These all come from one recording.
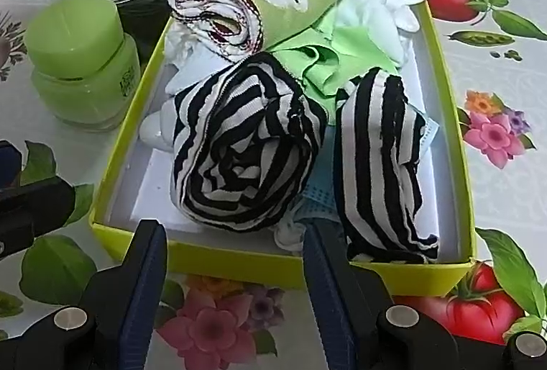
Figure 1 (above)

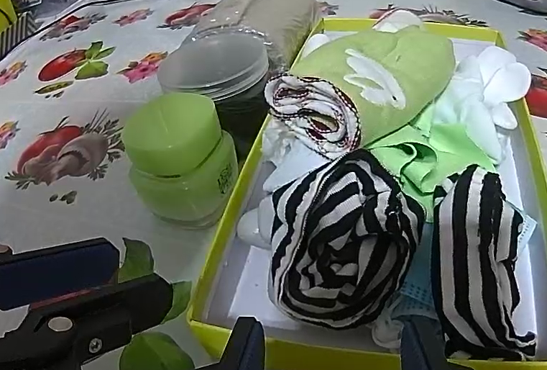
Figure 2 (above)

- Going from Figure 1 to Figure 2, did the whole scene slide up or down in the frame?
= down
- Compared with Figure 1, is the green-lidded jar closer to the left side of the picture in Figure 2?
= no
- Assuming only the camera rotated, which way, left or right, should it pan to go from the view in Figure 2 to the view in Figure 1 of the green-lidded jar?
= right
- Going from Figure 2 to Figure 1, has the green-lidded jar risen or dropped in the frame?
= risen
